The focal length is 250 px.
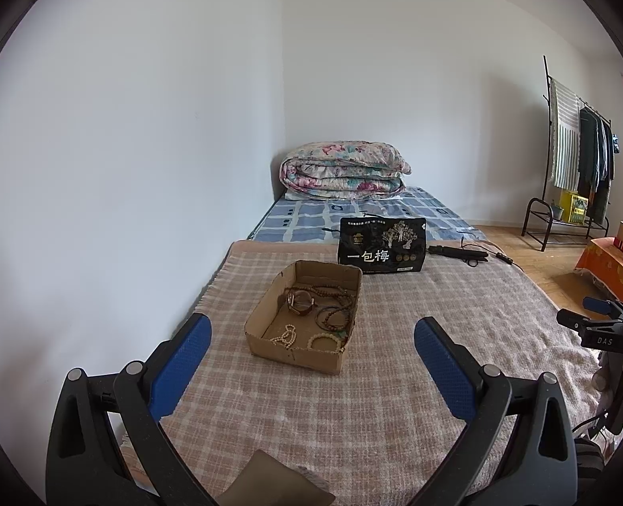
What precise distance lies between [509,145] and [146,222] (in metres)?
2.480

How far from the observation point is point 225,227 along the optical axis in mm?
734

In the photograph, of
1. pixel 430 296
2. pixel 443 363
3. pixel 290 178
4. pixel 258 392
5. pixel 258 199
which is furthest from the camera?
pixel 290 178

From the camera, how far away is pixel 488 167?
5.243ft

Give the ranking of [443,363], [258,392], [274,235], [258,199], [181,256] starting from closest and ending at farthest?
[443,363] → [258,392] → [181,256] → [274,235] → [258,199]

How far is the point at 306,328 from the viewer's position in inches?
18.15

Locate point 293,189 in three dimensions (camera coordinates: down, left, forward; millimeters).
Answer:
(-352, 97, 1325)

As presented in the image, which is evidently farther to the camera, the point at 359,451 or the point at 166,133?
the point at 166,133

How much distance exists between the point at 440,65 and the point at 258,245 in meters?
1.914

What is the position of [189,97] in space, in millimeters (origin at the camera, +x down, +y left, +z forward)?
(-359, 285, 435)

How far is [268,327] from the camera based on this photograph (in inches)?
18.02

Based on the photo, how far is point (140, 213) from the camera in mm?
346

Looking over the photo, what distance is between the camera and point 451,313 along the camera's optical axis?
1.527 feet

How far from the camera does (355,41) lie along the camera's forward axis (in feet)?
4.193

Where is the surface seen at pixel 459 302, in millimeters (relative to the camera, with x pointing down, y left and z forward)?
(119, -348, 493)

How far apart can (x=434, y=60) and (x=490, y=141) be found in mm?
813

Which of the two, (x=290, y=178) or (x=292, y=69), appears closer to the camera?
(x=290, y=178)

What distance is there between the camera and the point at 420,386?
1.058ft

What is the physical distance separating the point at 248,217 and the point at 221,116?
0.422 metres

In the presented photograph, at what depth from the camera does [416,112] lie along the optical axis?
1497 millimetres

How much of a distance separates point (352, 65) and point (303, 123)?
0.587 metres

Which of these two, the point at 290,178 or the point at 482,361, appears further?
the point at 290,178

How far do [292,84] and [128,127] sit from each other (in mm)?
1573
